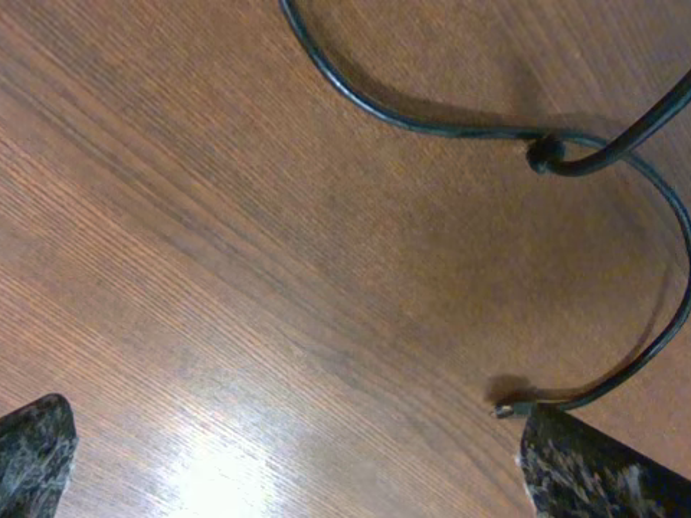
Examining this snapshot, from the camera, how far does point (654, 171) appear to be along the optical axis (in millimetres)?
262

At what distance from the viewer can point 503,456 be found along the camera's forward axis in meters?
0.295

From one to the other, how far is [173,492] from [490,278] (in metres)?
0.200

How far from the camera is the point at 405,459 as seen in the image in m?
0.273

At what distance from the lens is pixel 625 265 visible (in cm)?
27.7

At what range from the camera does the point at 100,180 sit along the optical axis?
0.182 meters

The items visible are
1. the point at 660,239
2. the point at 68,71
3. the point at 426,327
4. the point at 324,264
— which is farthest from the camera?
the point at 660,239

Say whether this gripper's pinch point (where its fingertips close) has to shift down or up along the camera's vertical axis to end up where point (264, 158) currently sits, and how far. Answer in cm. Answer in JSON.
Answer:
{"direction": "up", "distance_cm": 7.7}

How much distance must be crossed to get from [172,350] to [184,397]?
0.087 feet

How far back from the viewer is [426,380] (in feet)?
0.854

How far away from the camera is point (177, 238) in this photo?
0.648ft

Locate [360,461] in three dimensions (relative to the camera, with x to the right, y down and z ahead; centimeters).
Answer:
(0.8, 11.4, 26.3)

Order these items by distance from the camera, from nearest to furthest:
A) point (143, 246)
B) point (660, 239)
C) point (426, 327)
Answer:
point (143, 246) < point (426, 327) < point (660, 239)

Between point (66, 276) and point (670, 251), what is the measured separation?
320 mm

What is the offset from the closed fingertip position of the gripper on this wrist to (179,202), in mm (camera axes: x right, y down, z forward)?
(-62, -58, 99)

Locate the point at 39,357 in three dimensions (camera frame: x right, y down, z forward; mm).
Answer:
(-135, 43, 194)

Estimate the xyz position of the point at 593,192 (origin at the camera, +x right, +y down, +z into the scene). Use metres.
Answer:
(0.130, -0.035, 0.255)

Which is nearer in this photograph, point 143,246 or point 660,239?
point 143,246

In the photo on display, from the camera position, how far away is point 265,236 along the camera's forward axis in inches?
8.24

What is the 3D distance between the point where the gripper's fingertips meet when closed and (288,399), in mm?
150

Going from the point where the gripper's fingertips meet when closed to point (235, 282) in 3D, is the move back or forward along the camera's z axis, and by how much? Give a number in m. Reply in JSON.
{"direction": "forward", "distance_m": 0.116}

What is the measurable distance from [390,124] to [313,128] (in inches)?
1.41

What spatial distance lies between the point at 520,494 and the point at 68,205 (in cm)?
31.3

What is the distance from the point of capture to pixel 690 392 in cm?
32.7

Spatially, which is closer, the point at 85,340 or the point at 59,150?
the point at 59,150

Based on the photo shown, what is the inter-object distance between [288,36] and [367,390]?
176 mm

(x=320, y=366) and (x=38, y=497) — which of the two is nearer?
(x=38, y=497)
